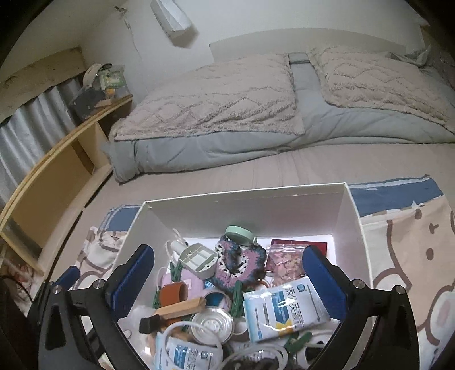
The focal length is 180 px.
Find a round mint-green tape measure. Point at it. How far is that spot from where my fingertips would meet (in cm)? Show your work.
Where the fingertips would meet: at (230, 244), depth ≈ 12.9 cm
Round mint-green tape measure: at (239, 234), depth ≈ 26.2 cm
Ahead = object depth - fingertip depth = 26.2 - 12.9 = 13.3 cm
Right of the fingertips ≈ 1.4 cm
Down from the fingertips ≈ 2.3 cm
Total distance = √(ahead² + right² + down²) = √(13.3² + 1.4² + 2.3²) = 13.6 cm
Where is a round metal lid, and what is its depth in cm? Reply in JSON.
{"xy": [212, 326], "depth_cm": 17.4}
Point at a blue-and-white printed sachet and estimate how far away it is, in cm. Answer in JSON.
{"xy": [284, 310], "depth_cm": 16.3}
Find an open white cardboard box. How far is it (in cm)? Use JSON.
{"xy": [250, 207], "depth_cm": 23.7}
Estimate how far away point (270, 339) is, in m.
0.16
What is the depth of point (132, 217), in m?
0.44
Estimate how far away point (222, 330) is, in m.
0.17
